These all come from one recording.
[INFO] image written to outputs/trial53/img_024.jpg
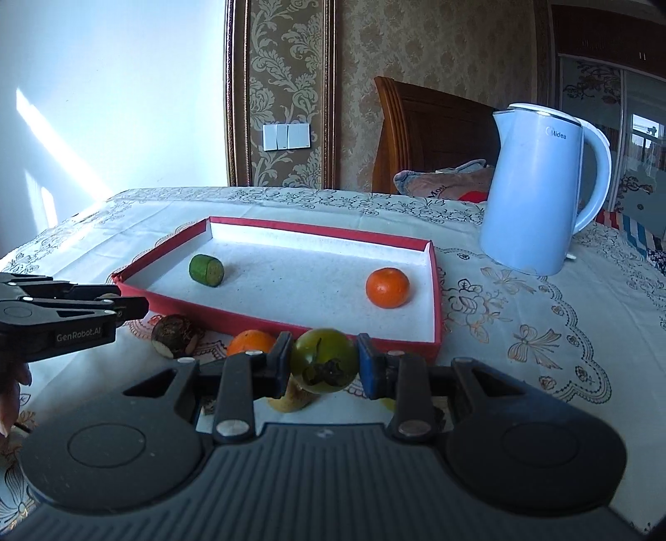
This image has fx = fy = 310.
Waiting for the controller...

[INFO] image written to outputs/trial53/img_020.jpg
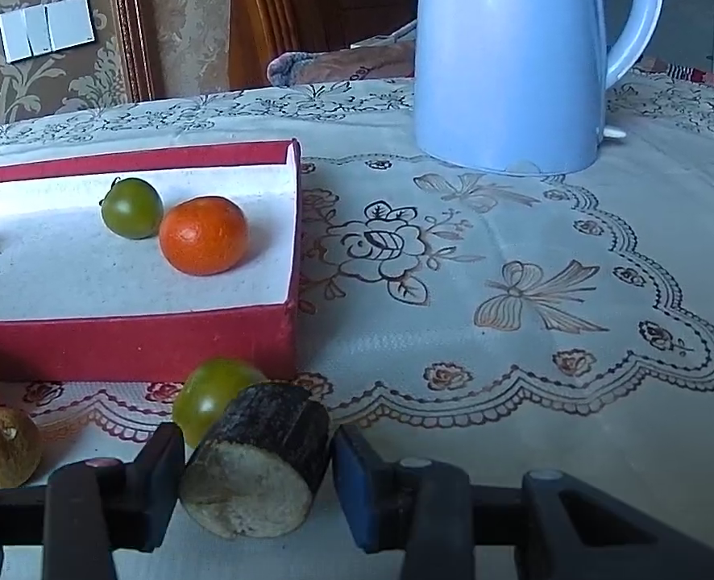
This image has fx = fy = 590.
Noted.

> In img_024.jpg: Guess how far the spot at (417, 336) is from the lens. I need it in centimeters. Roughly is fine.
around 26 centimetres
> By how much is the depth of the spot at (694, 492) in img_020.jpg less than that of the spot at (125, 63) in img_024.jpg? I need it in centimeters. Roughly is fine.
50 centimetres
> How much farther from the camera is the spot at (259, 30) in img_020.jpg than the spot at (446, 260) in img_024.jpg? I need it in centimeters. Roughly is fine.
77 centimetres
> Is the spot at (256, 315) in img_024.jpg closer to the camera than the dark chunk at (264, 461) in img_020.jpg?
no
